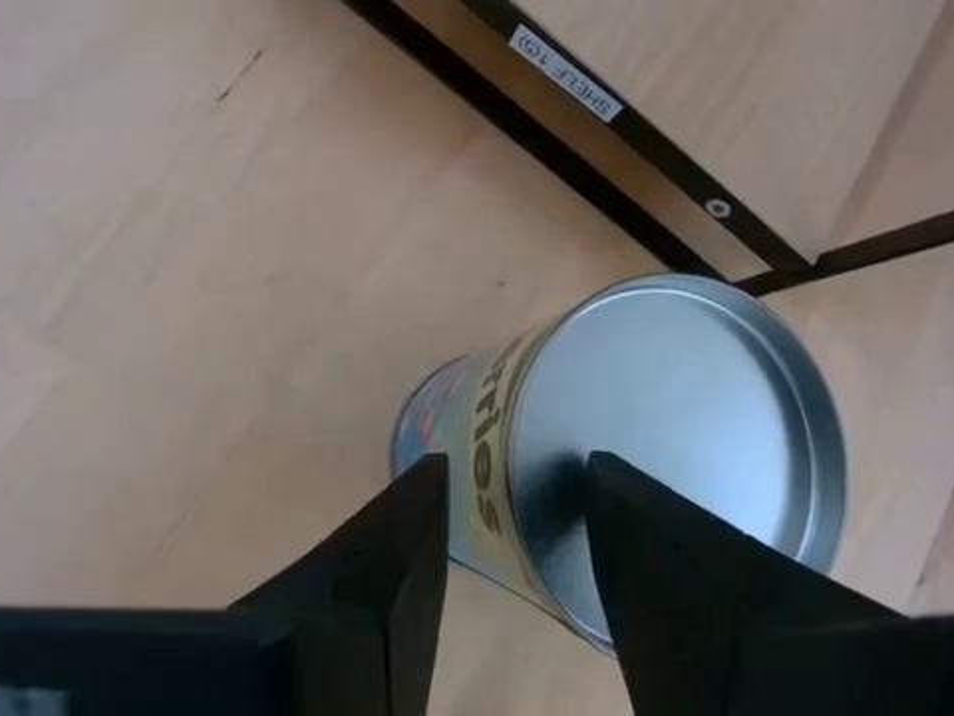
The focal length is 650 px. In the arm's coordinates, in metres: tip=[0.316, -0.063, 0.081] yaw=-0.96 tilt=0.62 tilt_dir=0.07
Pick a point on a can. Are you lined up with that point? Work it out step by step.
Can: at (668, 376)
Where the gripper would land if lowered straight down: (514, 477)
Gap right in the picture ≈ 0.022 m
Gap up in the picture ≈ 0.015 m
Picture right, in the arm's axes = (cos(yaw), sin(yaw)) = (cos(-0.96), sin(-0.96)) = (0.574, -0.819)
Picture up, in the arm's axes = (-sin(yaw), cos(yaw)) = (0.819, 0.574)
Move = gap right × picture right + gap up × picture up = 0.022 × (0.574, -0.819) + 0.015 × (0.819, 0.574) = (0.025, -0.009) m
Target = tip + move = (0.316, -0.063) + (0.025, -0.009) = (0.341, -0.072) m
Length of the move = √(0.025² + (-0.009)²) = 0.027 m
Lined up (within 0.02 m)? 0.027 ≥ 0.02, so no
